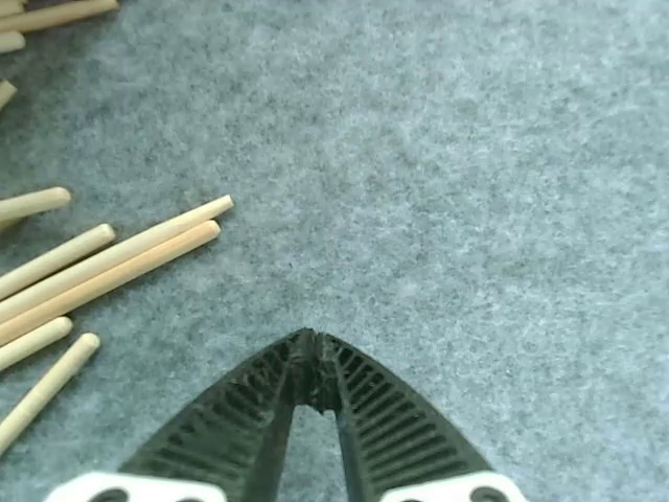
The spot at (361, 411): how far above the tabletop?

47 mm

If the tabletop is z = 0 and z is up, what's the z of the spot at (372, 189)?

0 mm

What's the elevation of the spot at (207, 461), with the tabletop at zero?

61 mm

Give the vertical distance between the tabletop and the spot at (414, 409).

47 mm

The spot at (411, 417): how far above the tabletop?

49 mm

